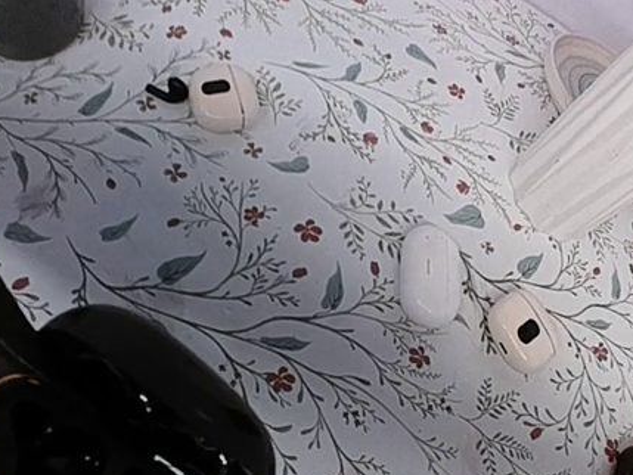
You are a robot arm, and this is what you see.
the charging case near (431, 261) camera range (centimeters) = 29.5
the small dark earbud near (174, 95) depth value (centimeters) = 32.6
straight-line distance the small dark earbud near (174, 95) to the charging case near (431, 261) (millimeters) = 205
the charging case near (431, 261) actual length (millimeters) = 65
